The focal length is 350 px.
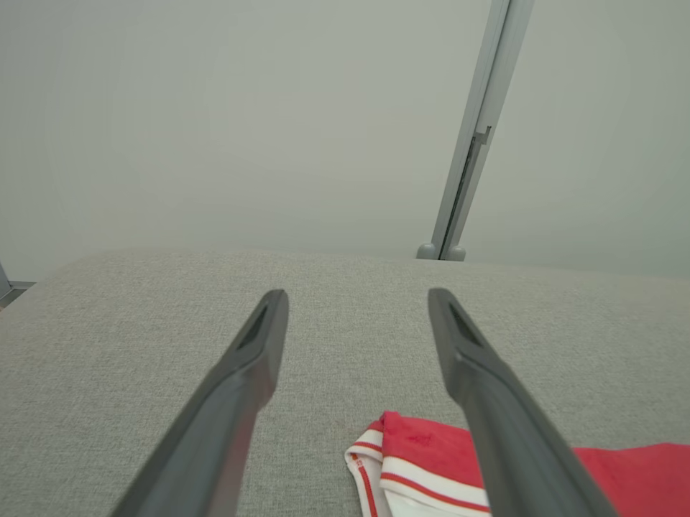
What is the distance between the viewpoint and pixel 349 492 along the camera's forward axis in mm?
191

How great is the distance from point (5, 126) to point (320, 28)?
586mm

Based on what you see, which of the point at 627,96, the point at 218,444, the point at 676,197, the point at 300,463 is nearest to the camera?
the point at 218,444

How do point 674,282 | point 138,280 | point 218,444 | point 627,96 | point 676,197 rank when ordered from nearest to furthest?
point 218,444
point 138,280
point 674,282
point 627,96
point 676,197

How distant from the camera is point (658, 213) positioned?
76.8 centimetres

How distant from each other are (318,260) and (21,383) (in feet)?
0.933

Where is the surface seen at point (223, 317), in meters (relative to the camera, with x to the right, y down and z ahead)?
(-0.107, 0.053, 0.317)

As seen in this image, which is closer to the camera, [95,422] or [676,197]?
[95,422]

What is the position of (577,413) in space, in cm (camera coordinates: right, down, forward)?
(17.6, 11.7, 24.6)

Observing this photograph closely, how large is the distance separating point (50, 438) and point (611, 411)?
15.24 inches

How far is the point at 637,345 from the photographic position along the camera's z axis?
1.065 ft

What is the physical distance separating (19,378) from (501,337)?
38.6 centimetres

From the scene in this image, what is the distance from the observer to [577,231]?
0.786 m

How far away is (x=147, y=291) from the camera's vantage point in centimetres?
35.4

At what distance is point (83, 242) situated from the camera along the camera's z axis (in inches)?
30.02

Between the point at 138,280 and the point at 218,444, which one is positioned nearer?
the point at 218,444

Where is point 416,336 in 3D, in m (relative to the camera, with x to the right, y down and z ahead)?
(0.065, 0.070, 0.310)

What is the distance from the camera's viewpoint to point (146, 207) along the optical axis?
73.0 cm

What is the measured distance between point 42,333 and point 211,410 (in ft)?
1.062

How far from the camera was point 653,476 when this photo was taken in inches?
7.41

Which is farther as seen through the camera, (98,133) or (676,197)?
(676,197)

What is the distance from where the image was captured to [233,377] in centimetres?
7.3

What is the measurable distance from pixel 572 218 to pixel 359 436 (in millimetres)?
782
